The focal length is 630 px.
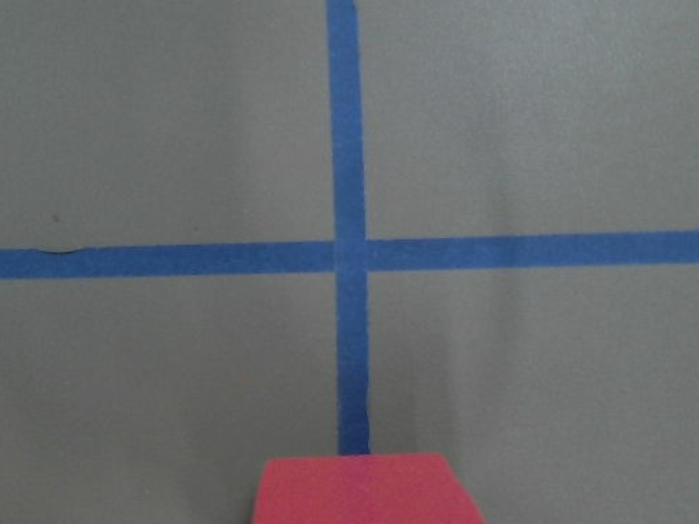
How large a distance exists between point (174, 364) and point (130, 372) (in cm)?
1.5

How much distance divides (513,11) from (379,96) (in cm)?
5.0

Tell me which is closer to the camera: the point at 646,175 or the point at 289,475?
the point at 289,475

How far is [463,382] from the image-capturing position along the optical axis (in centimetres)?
19.7

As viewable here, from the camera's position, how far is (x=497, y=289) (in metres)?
0.200

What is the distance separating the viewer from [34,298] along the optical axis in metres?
0.205

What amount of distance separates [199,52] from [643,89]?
14.2cm

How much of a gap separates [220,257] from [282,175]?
33mm

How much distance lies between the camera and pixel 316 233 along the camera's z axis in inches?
8.01

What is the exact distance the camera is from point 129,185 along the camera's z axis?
0.681ft

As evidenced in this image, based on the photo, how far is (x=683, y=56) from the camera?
0.205m

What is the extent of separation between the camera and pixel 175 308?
20.3 centimetres

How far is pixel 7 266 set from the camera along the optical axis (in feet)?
0.677

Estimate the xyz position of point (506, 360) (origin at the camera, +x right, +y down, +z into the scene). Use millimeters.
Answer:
(48, 30, 197)

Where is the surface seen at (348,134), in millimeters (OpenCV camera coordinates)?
(-1, -41, 206)

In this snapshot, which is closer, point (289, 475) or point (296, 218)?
point (289, 475)

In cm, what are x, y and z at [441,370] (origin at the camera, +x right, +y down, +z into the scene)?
(2.8, 3.4, 19.8)

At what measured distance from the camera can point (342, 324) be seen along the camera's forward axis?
200 mm

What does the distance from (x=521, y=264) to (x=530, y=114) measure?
0.156ft
